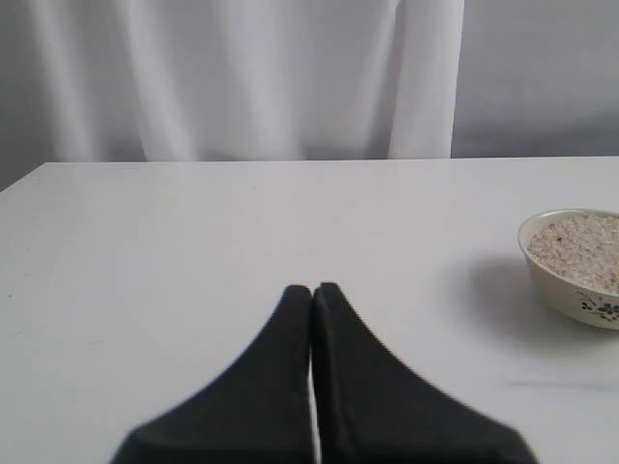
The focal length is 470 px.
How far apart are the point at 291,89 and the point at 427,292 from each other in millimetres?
384

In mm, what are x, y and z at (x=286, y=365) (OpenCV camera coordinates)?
(-3, 25, 78)

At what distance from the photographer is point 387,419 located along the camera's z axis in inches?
2.37

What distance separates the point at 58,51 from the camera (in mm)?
640

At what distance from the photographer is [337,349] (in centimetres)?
8.4

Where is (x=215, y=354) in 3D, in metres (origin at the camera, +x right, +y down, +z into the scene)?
(-0.066, 0.102, 0.340)

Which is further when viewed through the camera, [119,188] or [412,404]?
[119,188]

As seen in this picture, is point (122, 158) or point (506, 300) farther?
point (122, 158)

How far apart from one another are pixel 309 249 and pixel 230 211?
12.8 centimetres

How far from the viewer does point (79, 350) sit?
34.8 cm

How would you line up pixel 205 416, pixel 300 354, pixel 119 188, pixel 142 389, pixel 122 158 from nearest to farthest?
pixel 205 416 < pixel 300 354 < pixel 142 389 < pixel 119 188 < pixel 122 158

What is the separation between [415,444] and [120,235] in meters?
0.498

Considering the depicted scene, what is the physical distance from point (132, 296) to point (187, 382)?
12.1 centimetres

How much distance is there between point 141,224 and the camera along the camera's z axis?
0.527 m

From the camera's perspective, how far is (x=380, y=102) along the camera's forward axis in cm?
67.8

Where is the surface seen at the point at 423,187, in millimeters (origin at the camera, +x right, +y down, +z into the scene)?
(144, -29, 593)

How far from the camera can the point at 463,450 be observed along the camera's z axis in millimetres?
52

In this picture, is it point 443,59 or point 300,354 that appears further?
point 443,59

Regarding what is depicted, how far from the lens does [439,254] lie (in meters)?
0.454

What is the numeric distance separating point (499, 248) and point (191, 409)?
17.57 inches

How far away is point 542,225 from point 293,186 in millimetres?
296

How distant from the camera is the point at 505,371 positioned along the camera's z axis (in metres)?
0.322

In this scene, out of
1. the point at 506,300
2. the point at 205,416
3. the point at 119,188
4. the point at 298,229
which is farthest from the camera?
the point at 119,188
